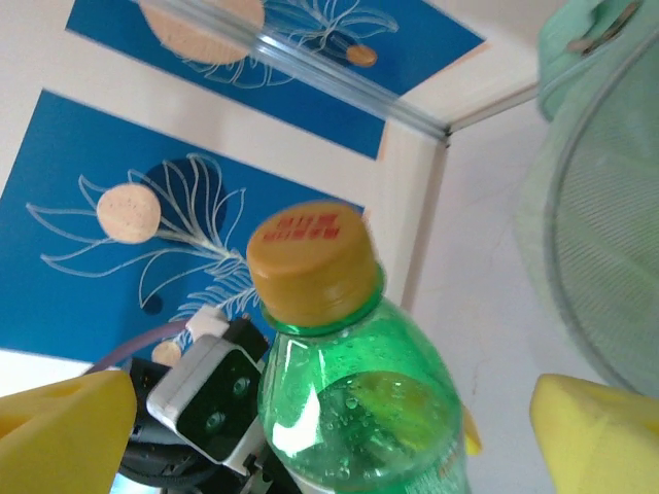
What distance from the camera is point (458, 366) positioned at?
676mm

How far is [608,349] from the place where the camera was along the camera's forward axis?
0.220m

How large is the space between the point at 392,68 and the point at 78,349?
756 millimetres

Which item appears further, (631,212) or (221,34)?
(221,34)

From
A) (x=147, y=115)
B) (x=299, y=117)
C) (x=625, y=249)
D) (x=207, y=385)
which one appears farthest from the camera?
(x=299, y=117)

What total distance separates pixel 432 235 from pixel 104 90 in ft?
2.194

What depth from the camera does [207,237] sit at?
0.744 m

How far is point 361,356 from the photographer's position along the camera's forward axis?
9.9 cm

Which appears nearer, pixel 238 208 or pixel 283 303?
pixel 283 303

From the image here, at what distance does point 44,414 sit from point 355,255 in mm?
65

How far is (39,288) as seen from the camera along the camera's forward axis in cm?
63.9

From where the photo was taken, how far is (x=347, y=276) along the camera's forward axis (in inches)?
3.51

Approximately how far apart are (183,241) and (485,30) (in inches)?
24.18

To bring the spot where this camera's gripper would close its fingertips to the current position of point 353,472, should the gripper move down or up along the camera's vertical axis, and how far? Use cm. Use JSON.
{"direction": "down", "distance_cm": 2.4}

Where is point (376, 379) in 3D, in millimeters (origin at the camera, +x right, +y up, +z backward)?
(12, -33, -100)

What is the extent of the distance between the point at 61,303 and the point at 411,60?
0.741 meters

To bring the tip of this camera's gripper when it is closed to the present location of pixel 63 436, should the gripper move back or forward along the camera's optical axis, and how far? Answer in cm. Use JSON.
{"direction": "back", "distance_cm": 2.3}

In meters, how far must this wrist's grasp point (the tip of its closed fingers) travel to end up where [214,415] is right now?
0.100

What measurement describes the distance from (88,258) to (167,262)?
0.124 m

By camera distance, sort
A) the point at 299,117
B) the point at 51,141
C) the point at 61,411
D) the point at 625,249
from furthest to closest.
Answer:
the point at 299,117, the point at 51,141, the point at 625,249, the point at 61,411

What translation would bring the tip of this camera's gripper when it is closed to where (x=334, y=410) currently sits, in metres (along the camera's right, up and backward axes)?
(0.000, -0.007, -0.007)

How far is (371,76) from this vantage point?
0.833 m

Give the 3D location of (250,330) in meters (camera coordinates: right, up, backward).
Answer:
(-0.035, -0.038, -0.185)

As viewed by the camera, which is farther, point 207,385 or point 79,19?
point 79,19

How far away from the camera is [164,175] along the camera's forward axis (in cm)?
71.8

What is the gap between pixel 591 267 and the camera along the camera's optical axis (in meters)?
0.261

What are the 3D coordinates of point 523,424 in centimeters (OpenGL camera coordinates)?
(26.5, -24.0, -54.1)
